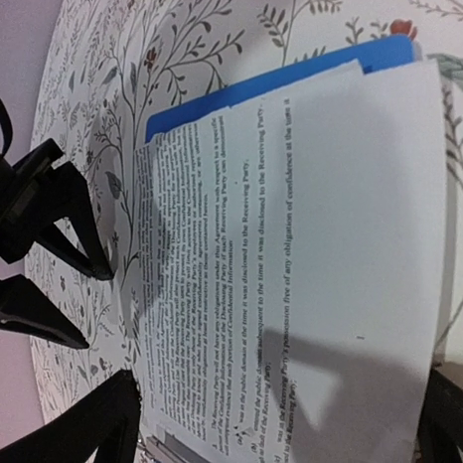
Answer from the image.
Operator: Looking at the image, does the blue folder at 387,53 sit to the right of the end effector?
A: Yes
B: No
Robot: A: Yes
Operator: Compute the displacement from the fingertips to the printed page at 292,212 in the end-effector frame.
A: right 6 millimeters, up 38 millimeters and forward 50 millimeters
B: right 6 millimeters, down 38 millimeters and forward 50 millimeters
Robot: A: right 6 millimeters, up 38 millimeters and forward 50 millimeters
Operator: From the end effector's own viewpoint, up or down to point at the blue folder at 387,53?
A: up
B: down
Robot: A: up
